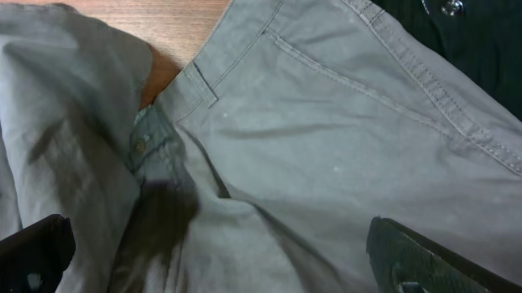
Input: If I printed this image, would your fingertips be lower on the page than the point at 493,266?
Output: No.
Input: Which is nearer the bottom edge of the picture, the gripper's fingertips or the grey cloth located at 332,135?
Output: The gripper's fingertips are nearer the bottom of the picture than the grey cloth located at 332,135.
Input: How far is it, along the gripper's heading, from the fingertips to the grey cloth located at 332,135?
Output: 5.5 inches from the fingertips.
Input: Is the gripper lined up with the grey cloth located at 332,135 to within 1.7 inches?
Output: No
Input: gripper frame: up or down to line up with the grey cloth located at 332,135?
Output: The gripper should go down.
